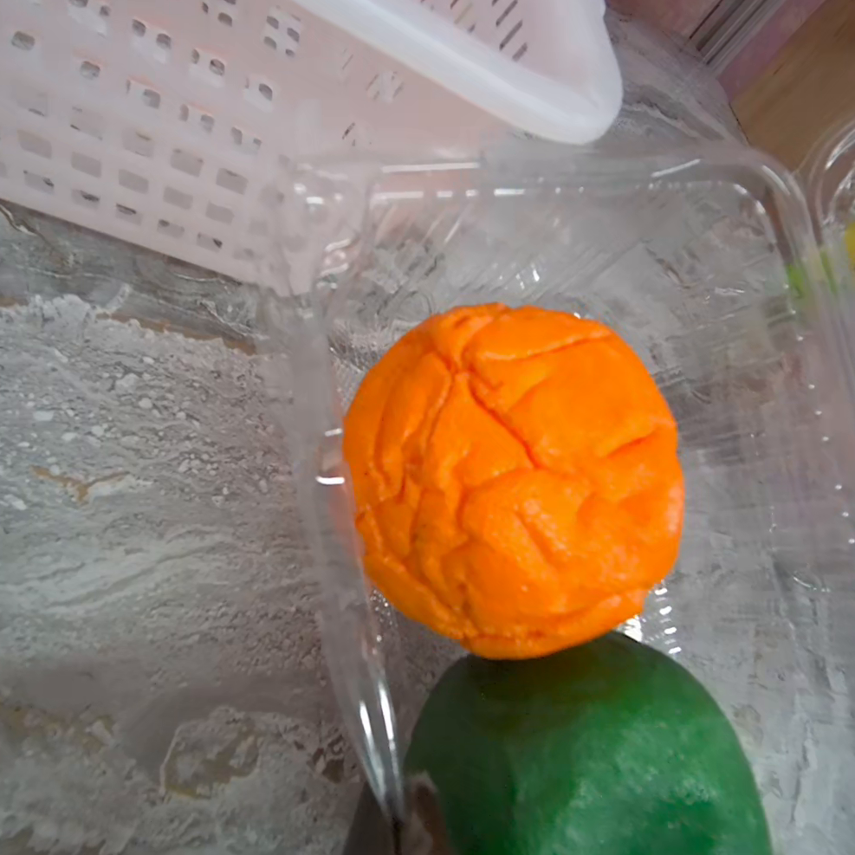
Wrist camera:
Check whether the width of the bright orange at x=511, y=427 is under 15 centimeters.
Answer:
Yes.
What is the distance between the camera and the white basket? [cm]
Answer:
13 centimeters.
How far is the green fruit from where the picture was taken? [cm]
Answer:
10 centimeters.
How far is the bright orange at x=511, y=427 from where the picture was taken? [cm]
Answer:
11 centimeters.
